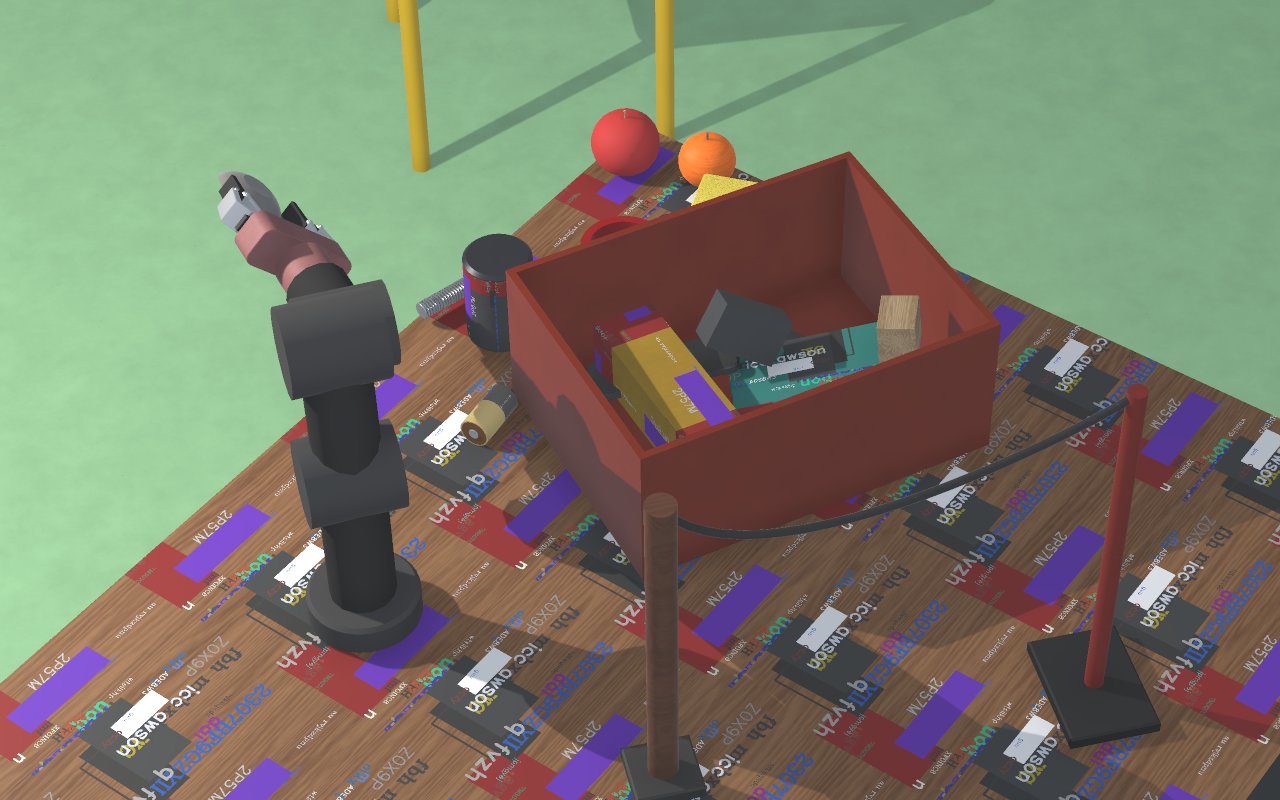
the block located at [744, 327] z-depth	2.94m
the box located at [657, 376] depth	2.93m
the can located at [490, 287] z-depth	3.04m
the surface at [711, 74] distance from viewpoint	4.64m
